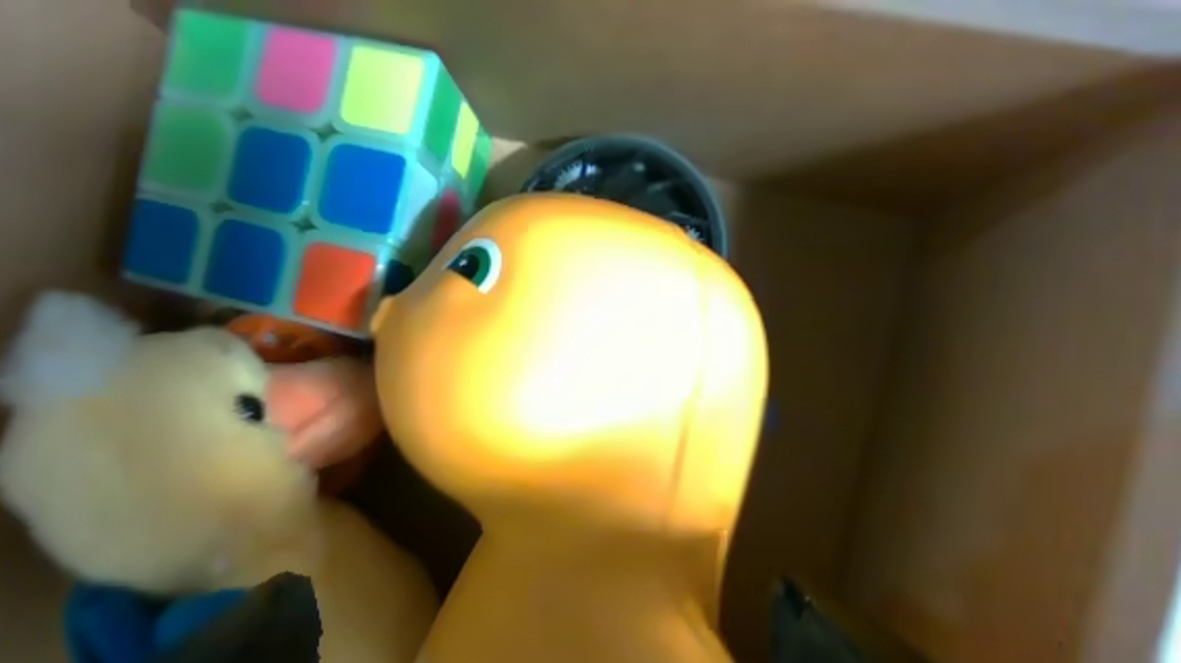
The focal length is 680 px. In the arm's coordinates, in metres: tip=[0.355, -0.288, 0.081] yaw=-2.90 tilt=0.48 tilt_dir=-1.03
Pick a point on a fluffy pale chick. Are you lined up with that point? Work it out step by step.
Fluffy pale chick: pixel (146, 456)
Where the gripper would land: (533, 597)
Gap right in the picture ≈ -0.071 m
Gap up in the picture ≈ 0.017 m
Picture right, in the arm's axes = (cos(yaw), sin(yaw)) = (cos(-2.90), sin(-2.90)) = (-0.971, -0.239)
Picture up, in the arm's axes = (-sin(yaw), cos(yaw)) = (0.239, -0.971)
Move = gap right * picture right + gap up * picture up = -0.071 * (-0.971, -0.239) + 0.017 * (0.239, -0.971) = (0.073, 0.000) m
Target = tip + move = (0.355, -0.288) + (0.073, 0.000) = (0.428, -0.288) m
Length of the move = sqrt(0.073^2 + 0.000^2) = 0.073 m
Lined up (within 0.02 m)? 0.073 >= 0.02, so no
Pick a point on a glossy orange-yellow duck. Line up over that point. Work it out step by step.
Glossy orange-yellow duck: pixel (589, 415)
Where the gripper would land: (533, 597)
Gap right in the picture ≈ 0.008 m
Gap up in the picture ≈ 0.027 m
Picture right, in the arm's axes = (cos(yaw), sin(yaw)) = (cos(-2.90), sin(-2.90)) = (-0.971, -0.239)
Picture up, in the arm's axes = (-sin(yaw), cos(yaw)) = (0.239, -0.971)
Move = gap right * picture right + gap up * picture up = 0.008 * (-0.971, -0.239) + 0.027 * (0.239, -0.971) = (-0.001, -0.028) m
Target = tip + move = (0.355, -0.288) + (-0.001, -0.028) = (0.354, -0.316) m
Length of the move = sqrt((-0.001)^2 + (-0.028)^2) = 0.028 m
Lined up before moving (within 0.02 m)? 0.028 >= 0.02, so no
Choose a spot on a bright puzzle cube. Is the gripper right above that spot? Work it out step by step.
Bright puzzle cube: pixel (299, 177)
Where the gripper would land: (533, 597)
Gap right in the picture ≈ -0.049 m
Gap up in the picture ≈ 0.071 m
Picture right, in the arm's axes = (cos(yaw), sin(yaw)) = (cos(-2.90), sin(-2.90)) = (-0.971, -0.239)
Picture up, in the arm's axes = (-sin(yaw), cos(yaw)) = (0.239, -0.971)
Move = gap right * picture right + gap up * picture up = -0.049 * (-0.971, -0.239) + 0.071 * (0.239, -0.971) = (0.065, -0.057) m
Target = tip + move = (0.355, -0.288) + (0.065, -0.057) = (0.420, -0.345) m
Length of the move = sqrt(0.065^2 + (-0.057)^2) = 0.086 m
Lined up (within 0.02 m)? 0.086 >= 0.02, so no
